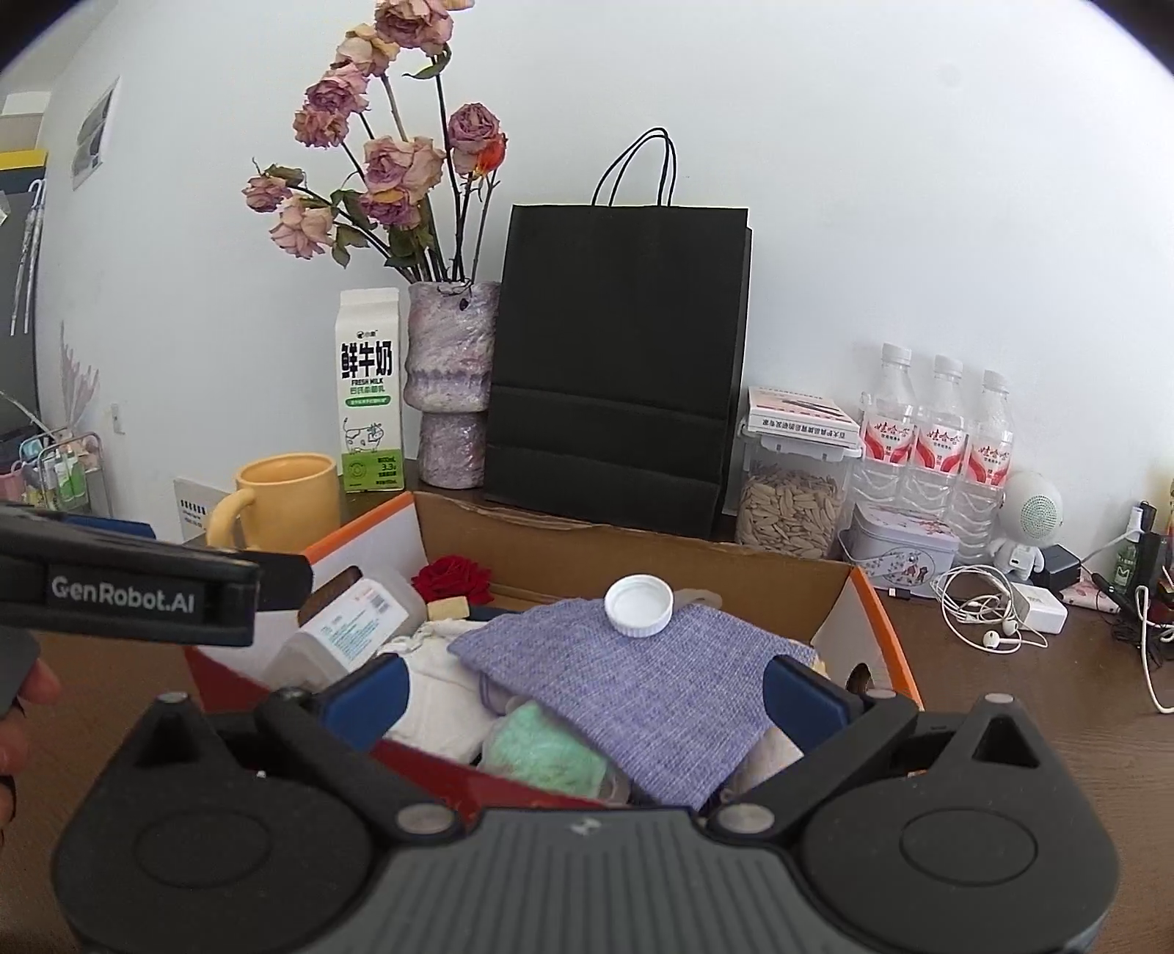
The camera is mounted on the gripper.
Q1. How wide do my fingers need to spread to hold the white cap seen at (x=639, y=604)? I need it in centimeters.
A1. 3.1 centimeters.

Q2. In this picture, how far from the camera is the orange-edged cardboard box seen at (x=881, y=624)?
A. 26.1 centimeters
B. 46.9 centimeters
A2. A.

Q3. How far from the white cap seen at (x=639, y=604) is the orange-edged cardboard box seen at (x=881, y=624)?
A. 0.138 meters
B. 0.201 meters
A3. A.

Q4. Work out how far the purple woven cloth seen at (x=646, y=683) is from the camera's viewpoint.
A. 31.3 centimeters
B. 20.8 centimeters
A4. B.

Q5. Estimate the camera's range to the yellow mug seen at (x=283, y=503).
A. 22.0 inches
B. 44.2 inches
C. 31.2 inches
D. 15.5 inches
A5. D.

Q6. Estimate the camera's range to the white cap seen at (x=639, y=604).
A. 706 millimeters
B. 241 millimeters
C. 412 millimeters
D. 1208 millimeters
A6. B.

